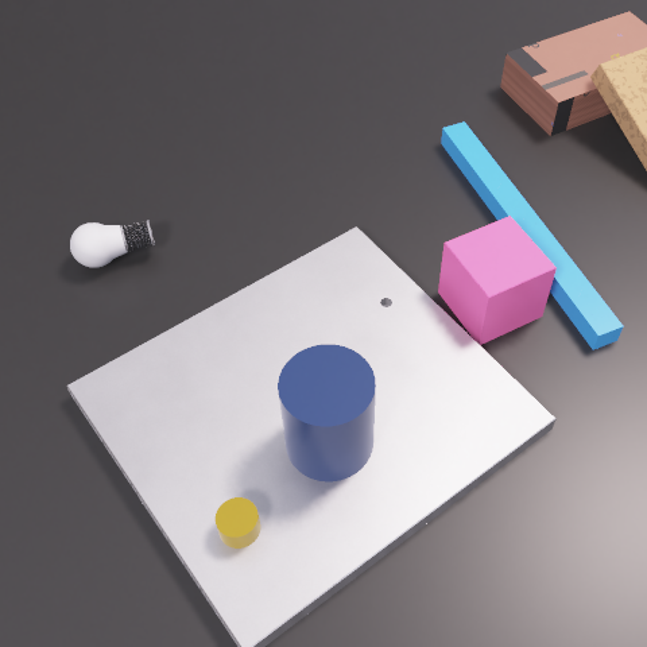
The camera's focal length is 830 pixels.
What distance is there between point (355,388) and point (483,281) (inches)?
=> 3.6 inches
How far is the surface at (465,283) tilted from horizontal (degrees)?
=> 90°
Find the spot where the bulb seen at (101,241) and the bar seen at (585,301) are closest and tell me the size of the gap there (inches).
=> 6.8 inches
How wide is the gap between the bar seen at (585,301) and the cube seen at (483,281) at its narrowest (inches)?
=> 0.5 inches
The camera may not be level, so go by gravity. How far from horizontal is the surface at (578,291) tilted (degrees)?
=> 0°
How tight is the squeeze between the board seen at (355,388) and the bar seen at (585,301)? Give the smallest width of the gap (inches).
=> 1.8 inches
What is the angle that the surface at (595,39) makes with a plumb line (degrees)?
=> 90°
